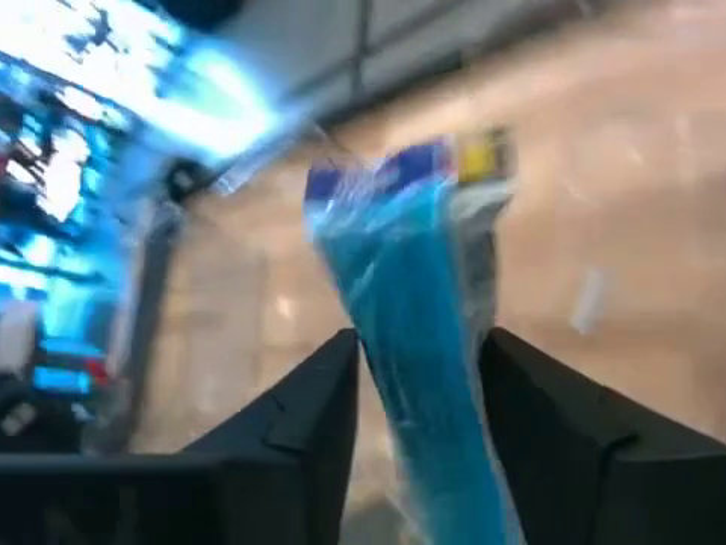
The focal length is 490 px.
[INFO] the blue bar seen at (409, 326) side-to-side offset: left by 0.6 centimeters
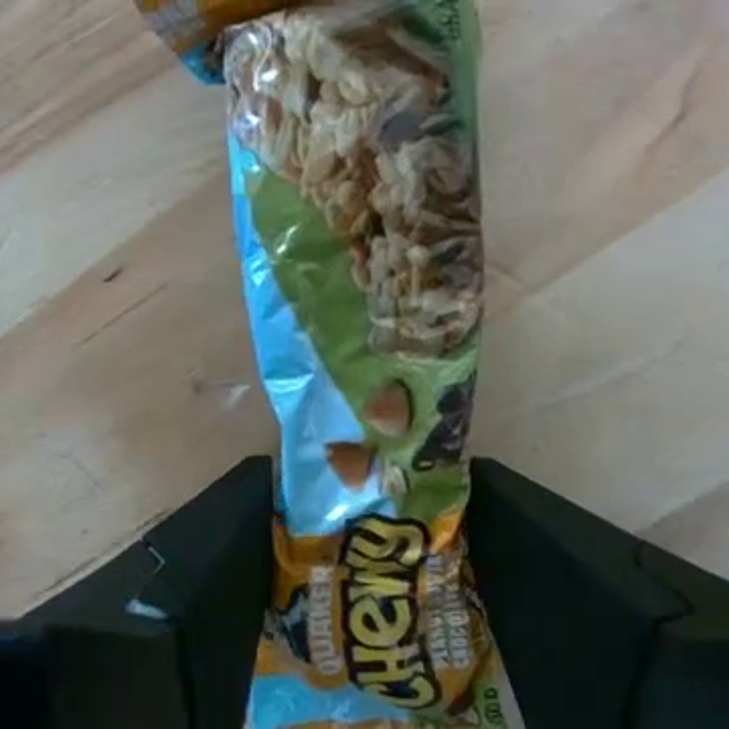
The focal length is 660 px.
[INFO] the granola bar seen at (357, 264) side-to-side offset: left by 0.4 centimeters
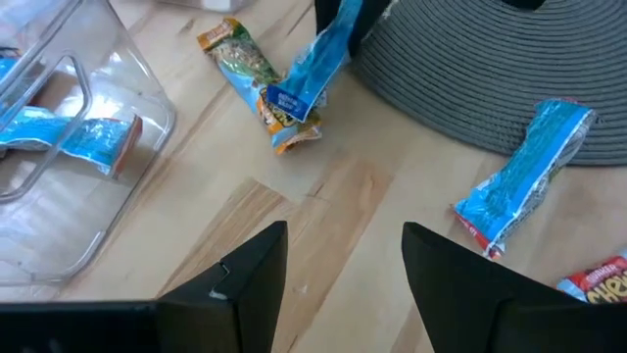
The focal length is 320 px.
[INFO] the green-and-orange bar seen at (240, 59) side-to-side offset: left by 6.6 centimeters
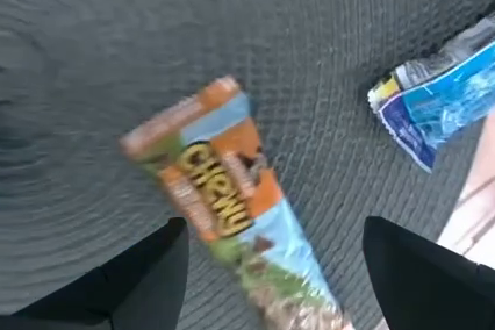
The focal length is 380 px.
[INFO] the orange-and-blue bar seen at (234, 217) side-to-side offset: left by 1.6 centimeters
